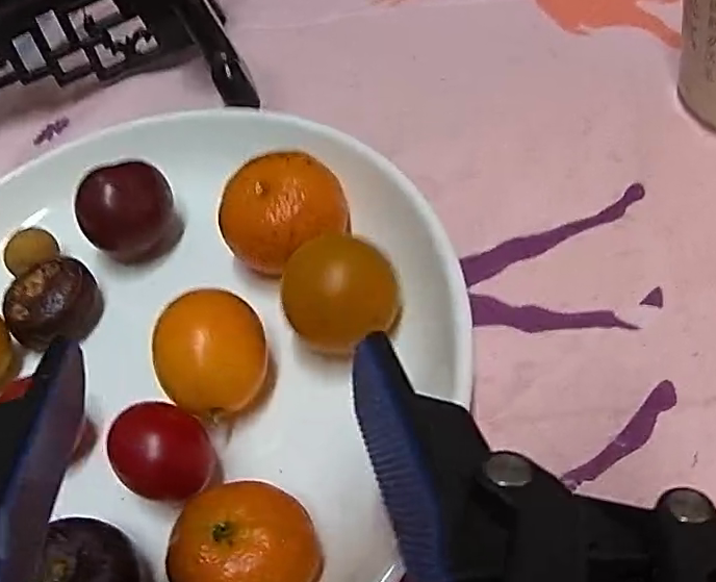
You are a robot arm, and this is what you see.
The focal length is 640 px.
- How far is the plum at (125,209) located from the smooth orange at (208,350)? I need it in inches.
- about 3.2 inches
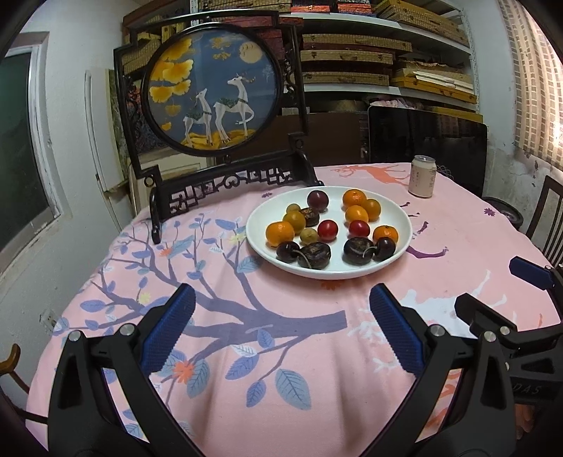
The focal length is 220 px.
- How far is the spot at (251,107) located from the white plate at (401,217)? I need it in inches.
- about 14.6 inches
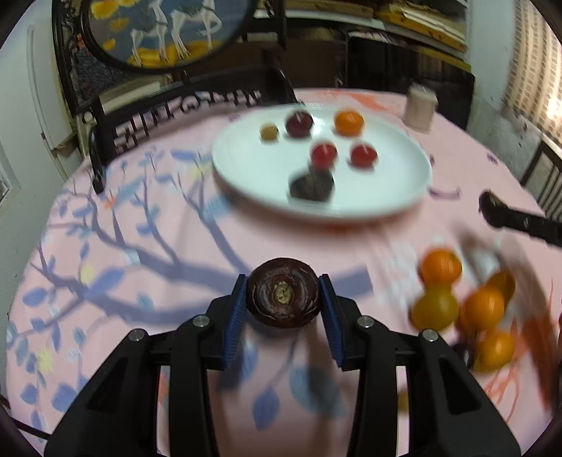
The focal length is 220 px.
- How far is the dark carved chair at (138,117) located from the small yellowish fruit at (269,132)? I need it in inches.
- about 9.1 inches
